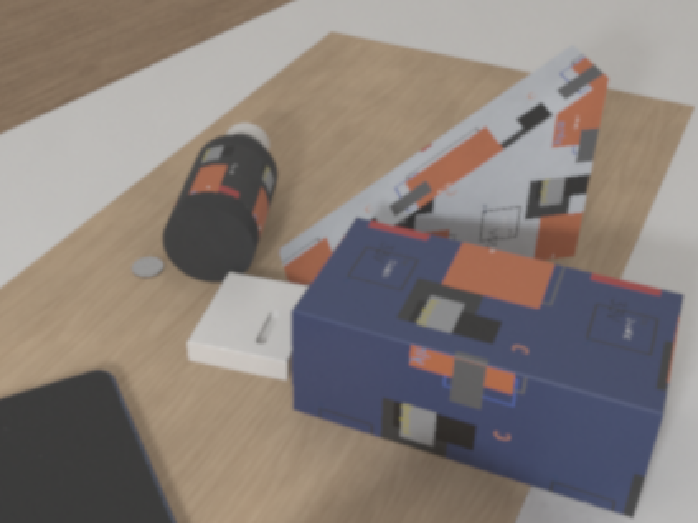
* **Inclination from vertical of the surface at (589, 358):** 90 deg
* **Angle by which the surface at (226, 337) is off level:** 0 deg
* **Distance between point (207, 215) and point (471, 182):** 6 inches
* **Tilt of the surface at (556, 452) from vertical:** 0 deg
